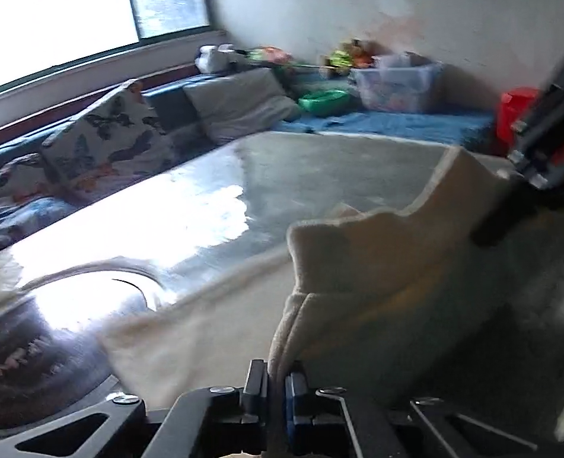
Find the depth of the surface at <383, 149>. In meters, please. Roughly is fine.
roughly 0.67 meters
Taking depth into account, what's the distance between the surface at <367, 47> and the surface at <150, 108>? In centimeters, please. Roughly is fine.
roughly 126 centimeters
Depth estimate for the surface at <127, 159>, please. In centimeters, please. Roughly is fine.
roughly 198 centimeters
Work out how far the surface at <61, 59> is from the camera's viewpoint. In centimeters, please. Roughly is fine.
roughly 248 centimeters
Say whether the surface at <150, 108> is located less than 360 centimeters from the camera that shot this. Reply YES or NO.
YES
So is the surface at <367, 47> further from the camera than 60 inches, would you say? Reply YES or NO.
YES
